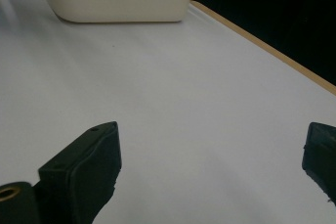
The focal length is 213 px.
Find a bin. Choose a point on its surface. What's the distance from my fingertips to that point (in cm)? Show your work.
Where the fingertips would meet: at (209, 129), depth ≈ 11.2 cm
Bin: at (118, 10), depth ≈ 34.7 cm
Ahead = object depth - fingertip depth = 34.7 - 11.2 = 23.5 cm
Right of the fingertips ≈ -13.1 cm
Down from the fingertips ≈ -18.2 cm
Total distance = √(ahead² + right² + down²) = √(23.5² + (-13.1)² + (-18.2)²) = 32.5 cm
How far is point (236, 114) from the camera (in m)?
0.264
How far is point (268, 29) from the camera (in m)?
1.433
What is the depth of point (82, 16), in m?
0.323
